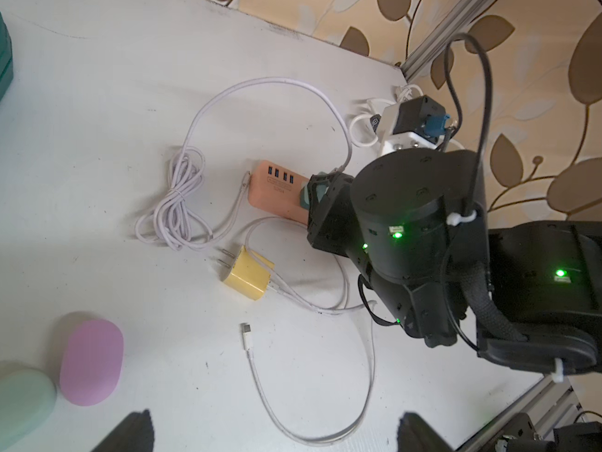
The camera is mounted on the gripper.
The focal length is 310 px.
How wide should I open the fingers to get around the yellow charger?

0.041 metres

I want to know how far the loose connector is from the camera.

0.323 metres

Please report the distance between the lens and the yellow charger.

0.323 metres

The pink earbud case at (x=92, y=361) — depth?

0.235 metres

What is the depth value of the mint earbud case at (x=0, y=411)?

0.200 metres

